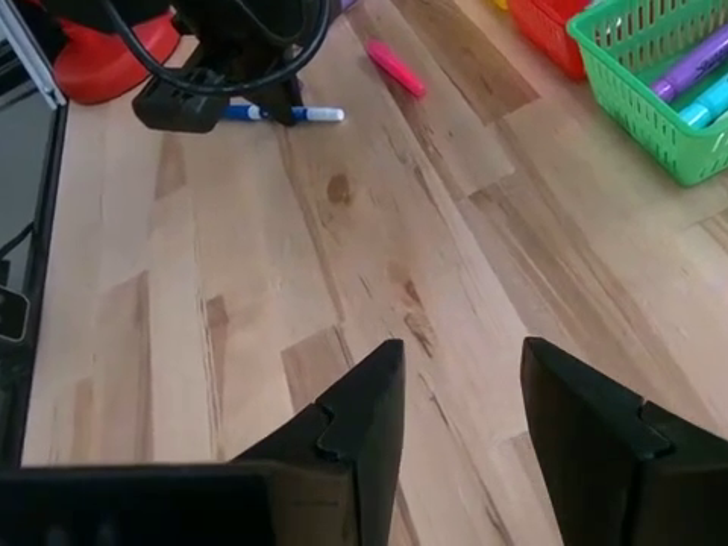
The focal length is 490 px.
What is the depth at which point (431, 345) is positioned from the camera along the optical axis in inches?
10.28

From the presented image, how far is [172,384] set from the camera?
1.044 feet

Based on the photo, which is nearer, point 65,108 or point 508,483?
point 508,483

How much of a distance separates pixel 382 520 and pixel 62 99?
657 mm

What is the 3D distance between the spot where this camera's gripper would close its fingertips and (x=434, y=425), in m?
0.144

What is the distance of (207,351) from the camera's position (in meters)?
0.321

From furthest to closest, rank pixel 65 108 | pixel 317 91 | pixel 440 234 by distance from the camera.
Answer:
pixel 65 108, pixel 317 91, pixel 440 234

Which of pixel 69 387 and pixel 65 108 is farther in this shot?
pixel 65 108

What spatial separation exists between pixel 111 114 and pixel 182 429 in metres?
0.383

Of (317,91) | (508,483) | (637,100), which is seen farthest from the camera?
(317,91)

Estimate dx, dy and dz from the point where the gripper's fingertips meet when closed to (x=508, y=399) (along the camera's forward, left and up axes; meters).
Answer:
(0.123, -0.047, -0.043)

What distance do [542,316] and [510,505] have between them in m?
0.092

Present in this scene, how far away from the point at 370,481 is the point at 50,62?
2.296ft

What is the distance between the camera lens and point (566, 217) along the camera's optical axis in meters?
0.267

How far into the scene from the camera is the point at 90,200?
1.521 feet

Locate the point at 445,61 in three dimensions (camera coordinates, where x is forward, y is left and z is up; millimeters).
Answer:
(379, -64, 166)

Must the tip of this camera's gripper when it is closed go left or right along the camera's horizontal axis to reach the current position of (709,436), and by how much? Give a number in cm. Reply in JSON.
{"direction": "right", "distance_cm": 2.2}

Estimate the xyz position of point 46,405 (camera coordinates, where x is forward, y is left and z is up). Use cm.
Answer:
(35.1, 21.0, -8.9)

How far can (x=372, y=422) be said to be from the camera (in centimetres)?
6.8

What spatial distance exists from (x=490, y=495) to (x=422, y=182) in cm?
19.5

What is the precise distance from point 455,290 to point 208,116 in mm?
182

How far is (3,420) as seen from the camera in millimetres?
359

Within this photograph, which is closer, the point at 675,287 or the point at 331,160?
the point at 675,287

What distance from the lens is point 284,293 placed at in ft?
1.051

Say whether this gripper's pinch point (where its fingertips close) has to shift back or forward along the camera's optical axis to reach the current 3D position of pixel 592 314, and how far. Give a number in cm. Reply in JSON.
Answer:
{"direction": "forward", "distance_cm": 12.7}

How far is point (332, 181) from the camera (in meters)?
0.357

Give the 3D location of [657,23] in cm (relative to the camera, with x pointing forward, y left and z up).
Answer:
(27.0, -17.4, 14.8)
